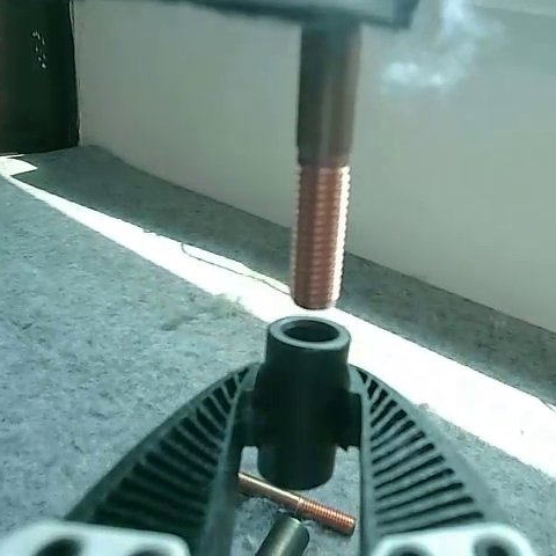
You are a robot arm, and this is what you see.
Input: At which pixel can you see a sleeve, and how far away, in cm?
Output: (x=305, y=405), 11.6 cm
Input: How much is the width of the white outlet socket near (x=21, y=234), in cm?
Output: I can't find the white outlet socket in this picture.
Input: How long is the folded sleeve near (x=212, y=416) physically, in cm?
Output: I don't see any folded sleeve in this image.
